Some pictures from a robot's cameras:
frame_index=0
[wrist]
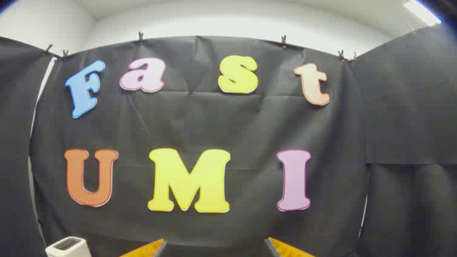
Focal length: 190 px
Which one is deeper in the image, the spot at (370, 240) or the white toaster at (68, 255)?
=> The spot at (370, 240).
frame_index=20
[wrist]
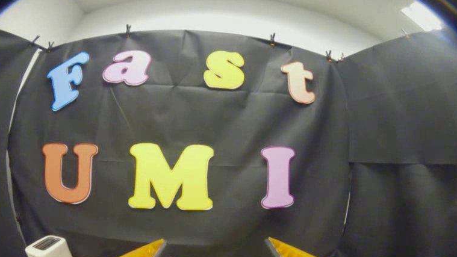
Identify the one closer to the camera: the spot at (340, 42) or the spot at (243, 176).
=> The spot at (243, 176).
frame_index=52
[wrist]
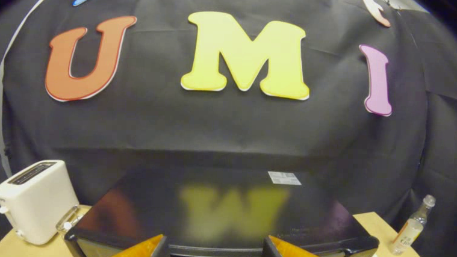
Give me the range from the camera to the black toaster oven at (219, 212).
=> About 7.4 in.
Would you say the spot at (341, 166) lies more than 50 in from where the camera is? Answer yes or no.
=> No.
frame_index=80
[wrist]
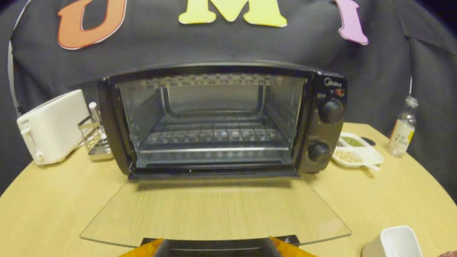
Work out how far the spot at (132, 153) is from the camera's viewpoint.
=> About 10.6 in.
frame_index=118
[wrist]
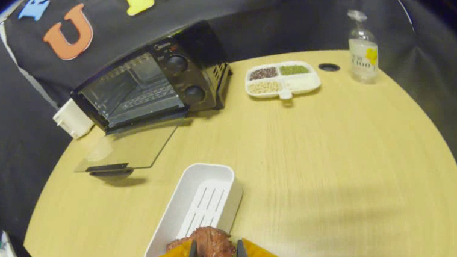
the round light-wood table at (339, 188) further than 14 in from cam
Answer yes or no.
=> No.
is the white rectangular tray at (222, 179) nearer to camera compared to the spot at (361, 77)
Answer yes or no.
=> Yes.
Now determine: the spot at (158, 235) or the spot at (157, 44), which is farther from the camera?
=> The spot at (157, 44).
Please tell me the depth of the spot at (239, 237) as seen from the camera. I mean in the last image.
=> About 7.0 in.
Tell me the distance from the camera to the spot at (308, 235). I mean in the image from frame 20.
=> About 29.0 in.
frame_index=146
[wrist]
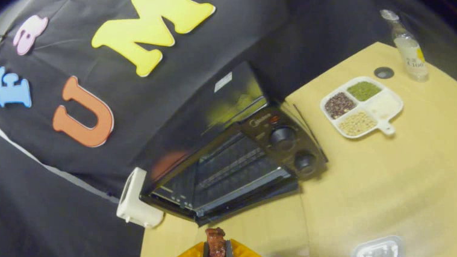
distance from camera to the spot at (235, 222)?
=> About 15.1 in.
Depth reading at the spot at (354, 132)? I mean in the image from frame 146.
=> About 12.6 in.
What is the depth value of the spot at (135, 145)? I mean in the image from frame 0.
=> About 31.3 in.
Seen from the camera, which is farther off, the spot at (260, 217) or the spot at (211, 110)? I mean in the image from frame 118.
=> The spot at (211, 110).
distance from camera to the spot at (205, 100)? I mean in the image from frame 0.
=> About 34.6 in.
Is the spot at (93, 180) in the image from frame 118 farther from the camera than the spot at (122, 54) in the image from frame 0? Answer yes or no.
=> No.
